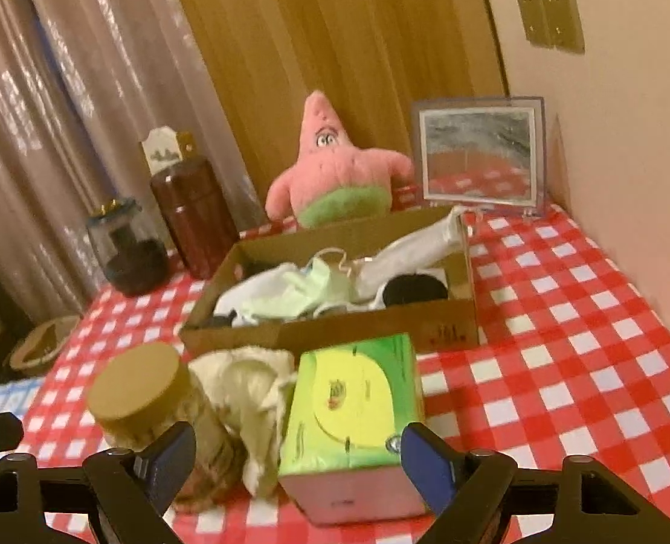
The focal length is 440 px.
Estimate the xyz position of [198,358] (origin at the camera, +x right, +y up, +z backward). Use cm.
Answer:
(-16.5, -10.3, -52.4)

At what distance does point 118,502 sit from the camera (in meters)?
0.064

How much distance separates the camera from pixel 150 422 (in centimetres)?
31.2

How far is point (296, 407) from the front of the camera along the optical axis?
1.092 ft

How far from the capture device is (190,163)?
27.87 inches

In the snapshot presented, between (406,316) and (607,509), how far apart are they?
1.203 ft

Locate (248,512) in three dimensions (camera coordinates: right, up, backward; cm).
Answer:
(-7.3, -20.9, -34.9)

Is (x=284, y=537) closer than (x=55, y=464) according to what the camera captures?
Yes

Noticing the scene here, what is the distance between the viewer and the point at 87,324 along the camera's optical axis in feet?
2.414

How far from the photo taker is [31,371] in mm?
1744

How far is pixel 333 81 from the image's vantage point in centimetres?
74.3

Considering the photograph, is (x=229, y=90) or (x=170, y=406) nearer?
(x=170, y=406)

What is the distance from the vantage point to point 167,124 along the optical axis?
157.1cm

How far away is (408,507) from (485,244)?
40.6cm

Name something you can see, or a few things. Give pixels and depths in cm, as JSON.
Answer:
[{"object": "crumpled cream cloth", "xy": [255, 388], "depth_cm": 41.4}, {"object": "brown-lidded jar", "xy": [146, 406], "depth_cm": 30.8}, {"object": "cardboard box", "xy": [336, 328], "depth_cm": 45.7}, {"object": "pink star plush", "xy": [336, 171], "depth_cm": 67.4}, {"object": "green tissue box", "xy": [354, 418], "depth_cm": 30.5}]

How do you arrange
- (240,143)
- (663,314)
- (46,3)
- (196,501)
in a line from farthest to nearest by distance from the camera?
(46,3), (240,143), (663,314), (196,501)

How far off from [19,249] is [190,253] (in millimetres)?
1707

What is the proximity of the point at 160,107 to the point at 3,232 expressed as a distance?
1.072m
